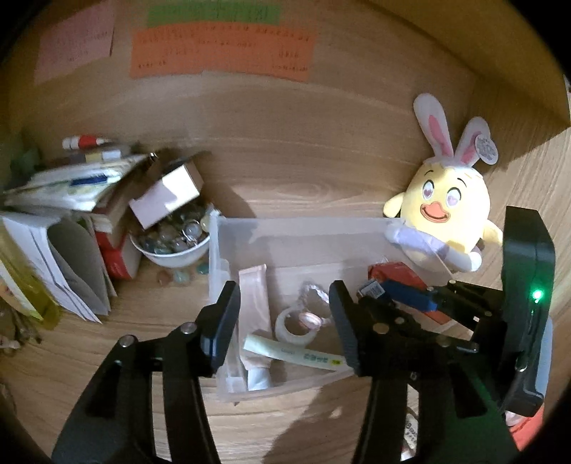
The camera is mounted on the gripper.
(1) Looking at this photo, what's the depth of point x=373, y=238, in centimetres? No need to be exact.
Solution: 29 cm
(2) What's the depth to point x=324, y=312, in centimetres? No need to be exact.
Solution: 23 cm
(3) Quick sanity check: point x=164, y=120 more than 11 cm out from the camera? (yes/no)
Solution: yes
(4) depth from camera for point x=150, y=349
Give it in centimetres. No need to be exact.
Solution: 7 cm
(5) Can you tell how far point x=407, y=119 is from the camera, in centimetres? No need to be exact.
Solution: 27 cm
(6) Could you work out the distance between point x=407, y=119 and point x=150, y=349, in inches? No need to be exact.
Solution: 15 in
